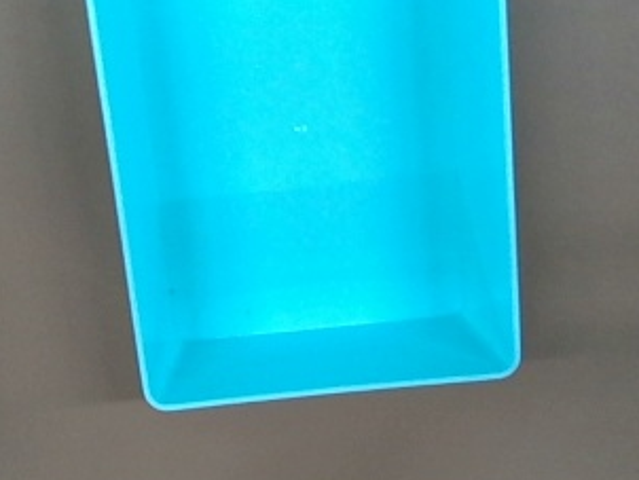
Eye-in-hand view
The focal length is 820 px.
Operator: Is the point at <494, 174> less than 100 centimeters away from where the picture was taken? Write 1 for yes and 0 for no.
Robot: 1
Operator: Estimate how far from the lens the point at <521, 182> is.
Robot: approximately 61.6 centimeters
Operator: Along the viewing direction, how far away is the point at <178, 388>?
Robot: approximately 54.9 centimeters
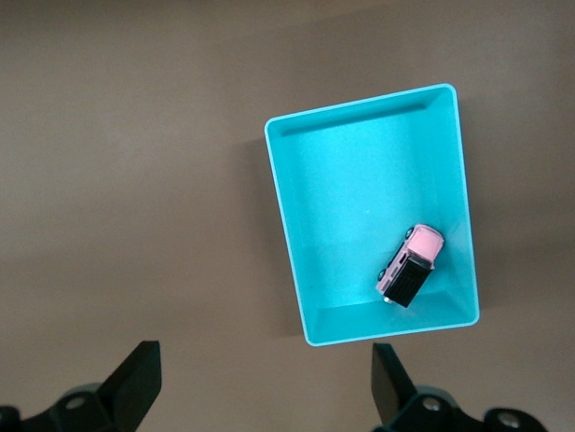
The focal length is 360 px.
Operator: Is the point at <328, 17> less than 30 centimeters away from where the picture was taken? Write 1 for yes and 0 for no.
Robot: 0
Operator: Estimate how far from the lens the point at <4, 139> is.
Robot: approximately 62.3 centimeters
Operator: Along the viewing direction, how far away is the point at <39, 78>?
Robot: approximately 59.9 centimeters
